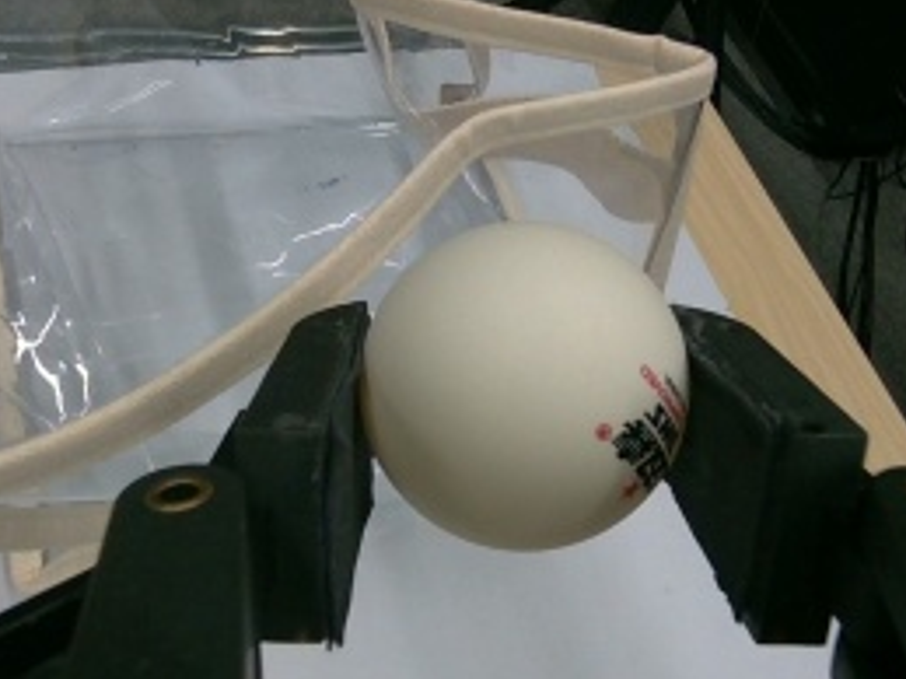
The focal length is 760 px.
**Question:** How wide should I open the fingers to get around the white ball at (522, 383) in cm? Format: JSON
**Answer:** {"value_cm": 3.6}

